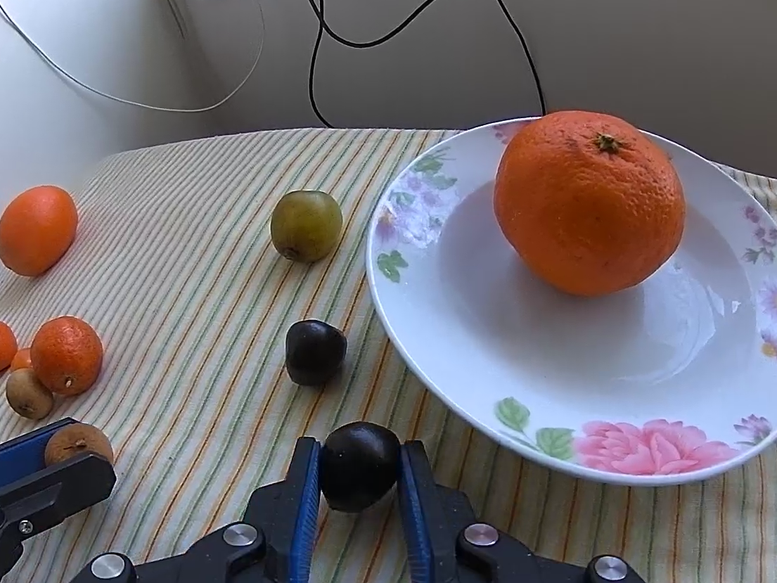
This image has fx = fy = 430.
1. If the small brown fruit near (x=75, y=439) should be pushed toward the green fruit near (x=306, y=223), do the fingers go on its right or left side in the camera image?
Left
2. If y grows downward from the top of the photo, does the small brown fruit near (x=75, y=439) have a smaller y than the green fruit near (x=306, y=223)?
No
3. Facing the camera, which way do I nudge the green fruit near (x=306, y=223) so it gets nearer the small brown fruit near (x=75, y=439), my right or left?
Right
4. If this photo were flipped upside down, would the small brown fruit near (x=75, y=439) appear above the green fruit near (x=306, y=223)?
Yes
